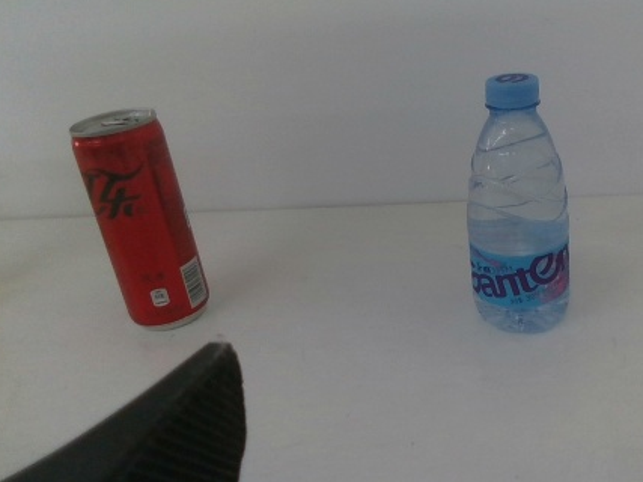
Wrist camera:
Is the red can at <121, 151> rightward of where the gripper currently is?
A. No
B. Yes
A. No
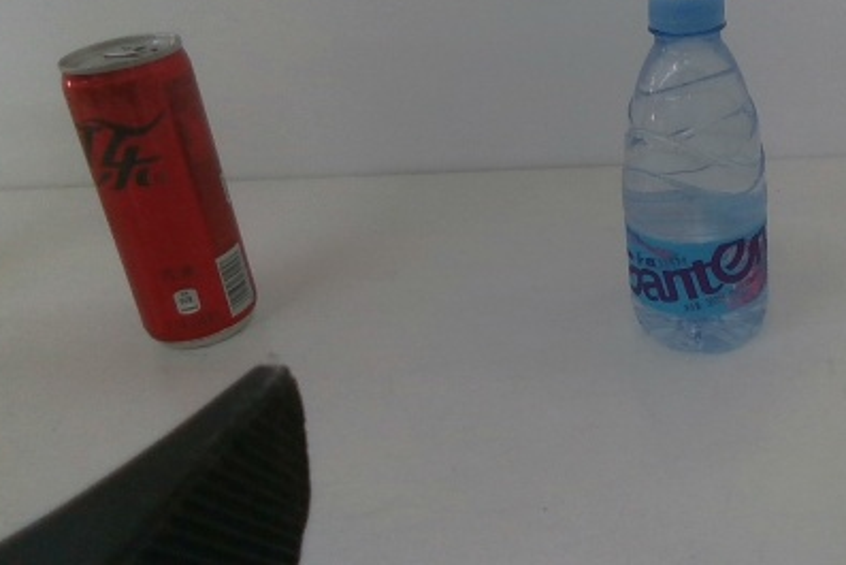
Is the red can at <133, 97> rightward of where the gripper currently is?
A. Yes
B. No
B. No
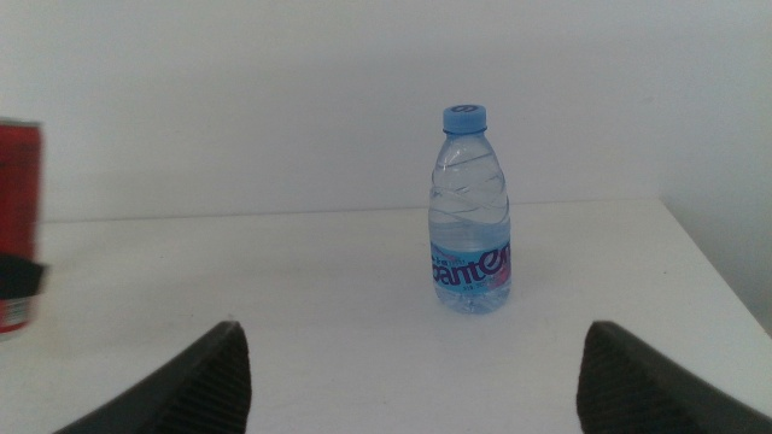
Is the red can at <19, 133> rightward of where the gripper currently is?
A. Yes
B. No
B. No
